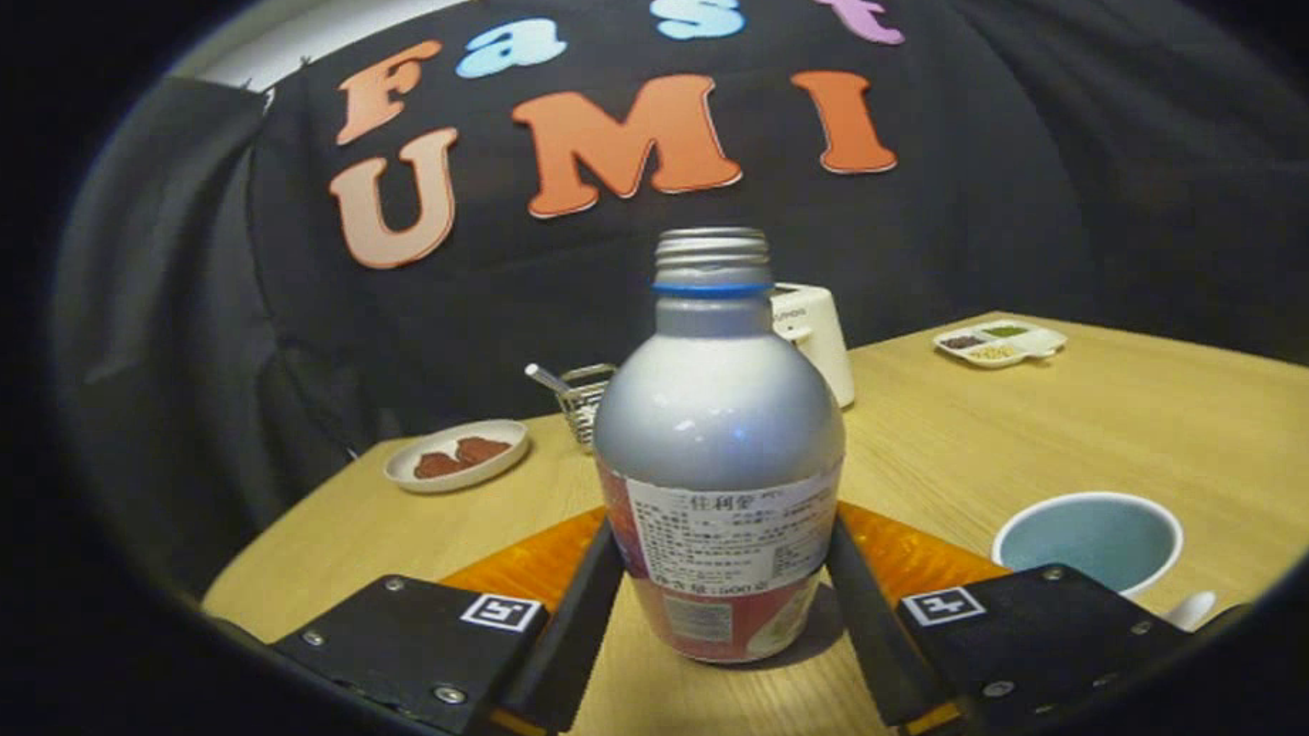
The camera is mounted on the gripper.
What's the minimum gripper opening that fits around the uncapped bottle near (717, 456)? Use centimeters. Return JSON.
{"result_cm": 6.0}
